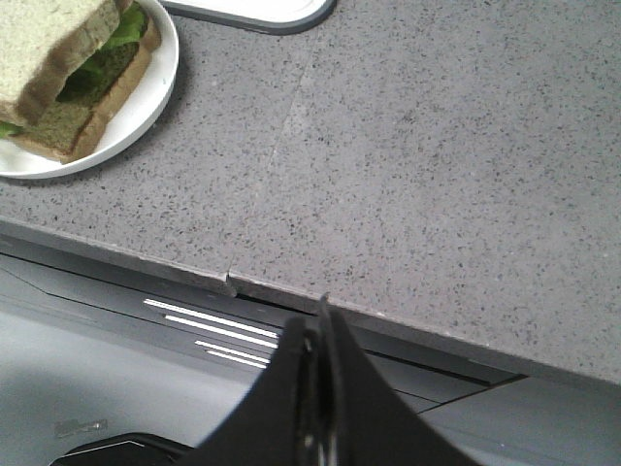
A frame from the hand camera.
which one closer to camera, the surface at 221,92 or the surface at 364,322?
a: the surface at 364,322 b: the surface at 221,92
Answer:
a
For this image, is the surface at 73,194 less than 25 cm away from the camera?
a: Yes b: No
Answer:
b
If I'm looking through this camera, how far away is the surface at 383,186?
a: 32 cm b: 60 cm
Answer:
a
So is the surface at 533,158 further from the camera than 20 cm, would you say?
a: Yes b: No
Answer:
a
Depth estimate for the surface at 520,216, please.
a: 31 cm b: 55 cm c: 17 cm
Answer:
a
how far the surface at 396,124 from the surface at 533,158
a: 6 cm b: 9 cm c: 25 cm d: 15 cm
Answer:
b
